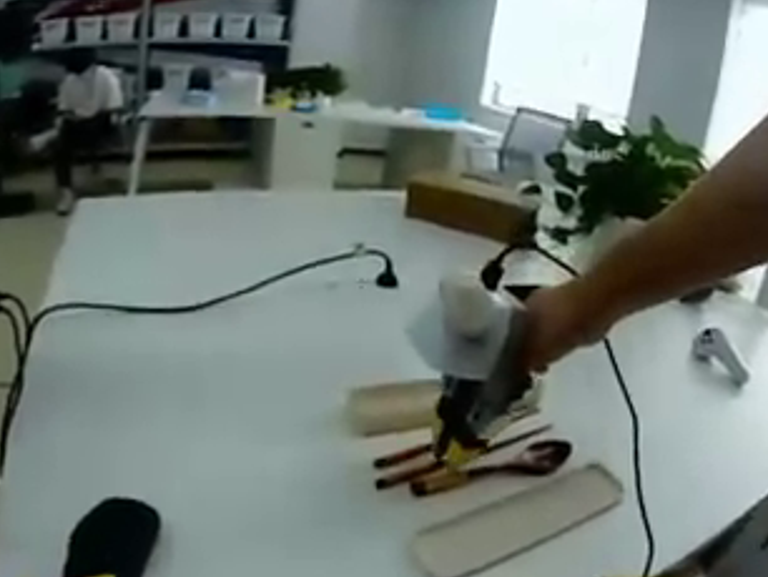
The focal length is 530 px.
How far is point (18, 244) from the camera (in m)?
2.567
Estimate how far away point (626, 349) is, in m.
0.775
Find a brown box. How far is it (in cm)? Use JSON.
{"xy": [442, 199], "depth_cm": 119.4}
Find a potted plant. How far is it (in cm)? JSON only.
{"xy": [623, 176], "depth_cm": 112.1}
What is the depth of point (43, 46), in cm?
337.7
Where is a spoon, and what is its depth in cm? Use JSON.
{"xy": [543, 457], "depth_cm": 52.5}
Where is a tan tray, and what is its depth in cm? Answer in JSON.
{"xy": [505, 528], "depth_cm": 44.0}
